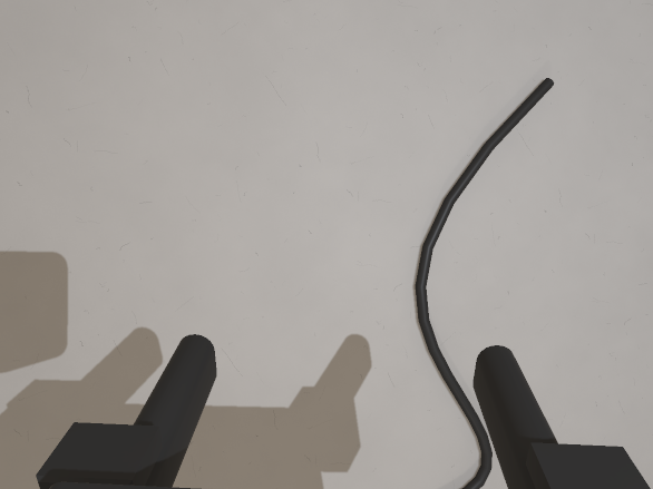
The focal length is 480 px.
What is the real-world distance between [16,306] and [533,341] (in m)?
0.32

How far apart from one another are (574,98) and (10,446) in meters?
0.40

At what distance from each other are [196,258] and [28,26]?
159 mm

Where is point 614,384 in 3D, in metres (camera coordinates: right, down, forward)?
(0.196, 0.096, 0.326)

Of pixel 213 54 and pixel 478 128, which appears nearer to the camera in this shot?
pixel 213 54

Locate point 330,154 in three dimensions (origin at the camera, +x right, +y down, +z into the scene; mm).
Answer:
(2, -55, 293)

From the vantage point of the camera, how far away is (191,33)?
0.28 m

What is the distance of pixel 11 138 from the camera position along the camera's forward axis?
0.869ft

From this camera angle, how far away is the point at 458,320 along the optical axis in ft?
1.01

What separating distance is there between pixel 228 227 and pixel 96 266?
0.08 m

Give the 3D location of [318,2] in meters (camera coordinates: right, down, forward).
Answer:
(-0.005, -0.148, 0.289)

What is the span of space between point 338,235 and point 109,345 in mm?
147

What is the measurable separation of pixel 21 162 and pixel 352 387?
23.2cm

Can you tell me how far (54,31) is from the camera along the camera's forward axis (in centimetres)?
26.7

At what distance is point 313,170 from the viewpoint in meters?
0.29

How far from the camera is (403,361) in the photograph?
30.3 centimetres

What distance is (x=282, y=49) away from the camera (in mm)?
287

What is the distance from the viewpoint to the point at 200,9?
279 millimetres

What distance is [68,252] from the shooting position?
27.1 cm
